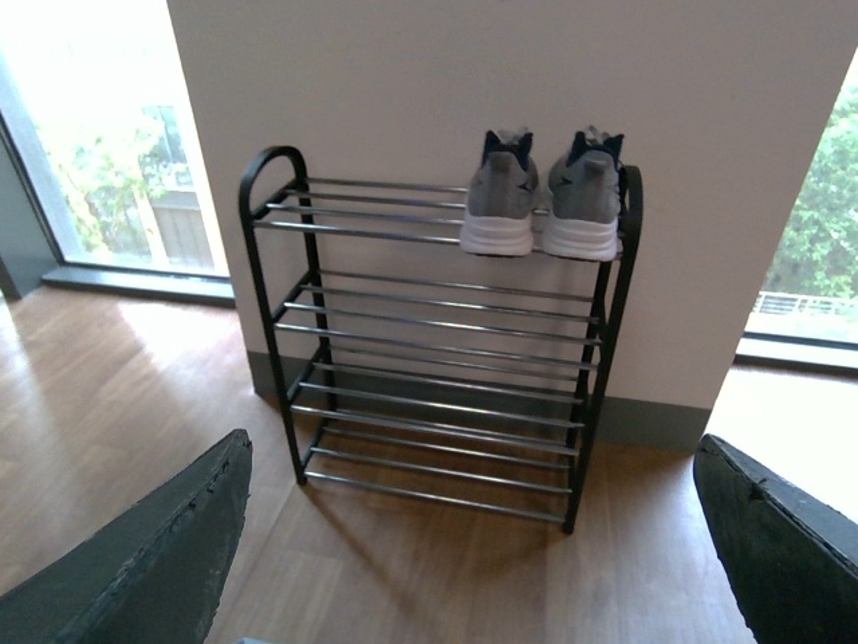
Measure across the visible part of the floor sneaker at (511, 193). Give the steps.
True size ≈ 7.4 cm
Opposite edges: (469, 190), (535, 196)
Size in the image = √((535 − 469)² + (196 − 190)²) = 66 px
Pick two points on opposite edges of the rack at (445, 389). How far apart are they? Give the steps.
True size ≈ 51.2 cm
Opposite edges: (264, 329), (612, 350)
Size in the image = √((612 − 264)² + (350 − 329)²) = 349 px
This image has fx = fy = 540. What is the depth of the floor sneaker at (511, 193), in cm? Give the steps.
Distance from the camera = focal length × true size ÷ size in the image = 540 × 7.4 ÷ 66 = 60.5 cm
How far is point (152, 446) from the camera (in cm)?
108.9
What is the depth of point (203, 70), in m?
0.760
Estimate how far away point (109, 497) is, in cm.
98.6
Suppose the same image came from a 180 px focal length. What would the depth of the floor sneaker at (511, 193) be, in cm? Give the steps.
Distance from the camera = focal length × true size ÷ size in the image = 180 × 7.4 ÷ 66 = 20.2 cm
